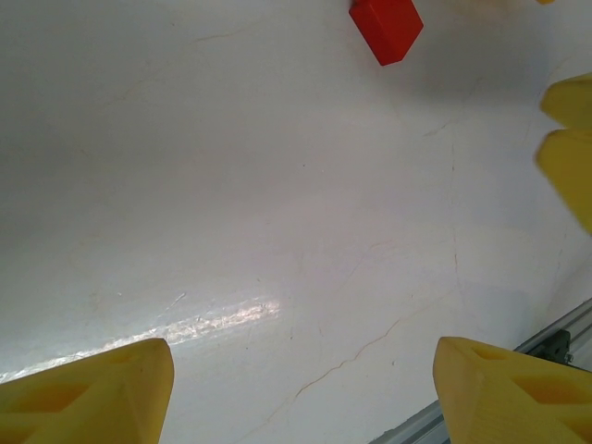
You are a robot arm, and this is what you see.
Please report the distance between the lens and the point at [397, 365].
26.6 cm
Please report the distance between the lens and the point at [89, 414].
6.0 cm
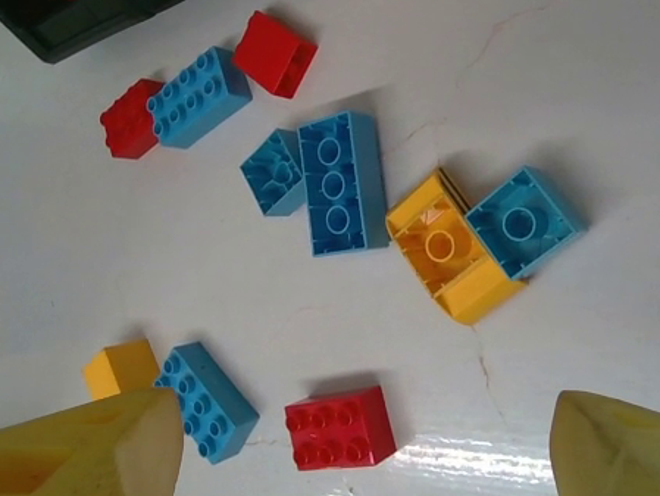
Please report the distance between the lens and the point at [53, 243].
46.3 cm
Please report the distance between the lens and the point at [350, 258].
28.8 cm
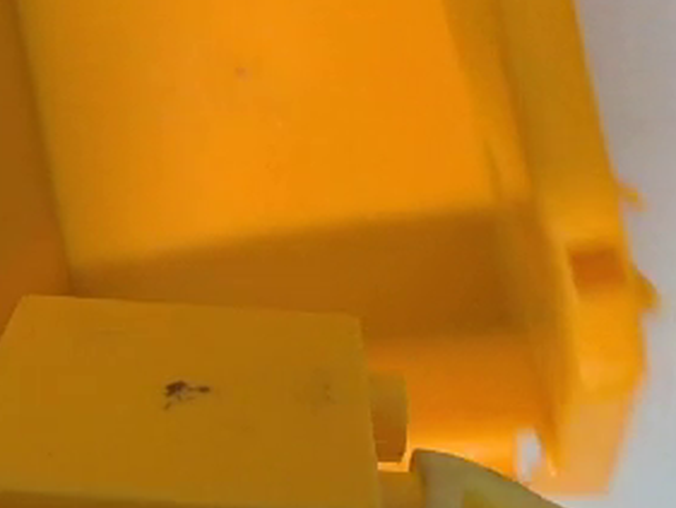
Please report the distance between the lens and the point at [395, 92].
20.4 cm
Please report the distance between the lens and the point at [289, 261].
21.5 cm
